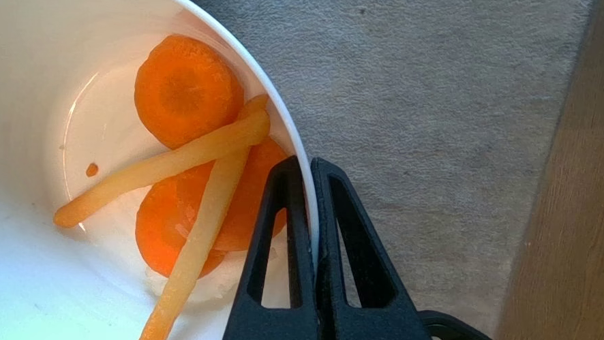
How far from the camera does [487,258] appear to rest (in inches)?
31.73

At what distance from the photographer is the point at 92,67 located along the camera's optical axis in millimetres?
153

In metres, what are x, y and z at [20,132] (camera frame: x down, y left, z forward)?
(-0.013, 0.100, 0.149)

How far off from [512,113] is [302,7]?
382 millimetres

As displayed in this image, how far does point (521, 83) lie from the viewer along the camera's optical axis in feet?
2.367

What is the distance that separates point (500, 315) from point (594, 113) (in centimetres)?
39.2

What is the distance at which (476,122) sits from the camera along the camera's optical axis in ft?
2.439

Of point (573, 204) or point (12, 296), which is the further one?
point (573, 204)

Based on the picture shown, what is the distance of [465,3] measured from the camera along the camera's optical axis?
69.7 cm

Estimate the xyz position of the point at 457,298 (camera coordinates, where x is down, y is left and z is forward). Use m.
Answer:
(0.244, -0.292, 0.833)

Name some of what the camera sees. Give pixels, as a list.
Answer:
- scraps (188,145)

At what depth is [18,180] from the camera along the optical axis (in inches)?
5.94

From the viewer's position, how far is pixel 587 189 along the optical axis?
758 mm

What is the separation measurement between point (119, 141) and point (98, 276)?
0.053 meters

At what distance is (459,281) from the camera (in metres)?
0.823

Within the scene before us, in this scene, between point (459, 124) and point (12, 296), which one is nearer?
point (12, 296)

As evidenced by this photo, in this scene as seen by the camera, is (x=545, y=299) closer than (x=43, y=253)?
No

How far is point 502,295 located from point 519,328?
0.260 ft
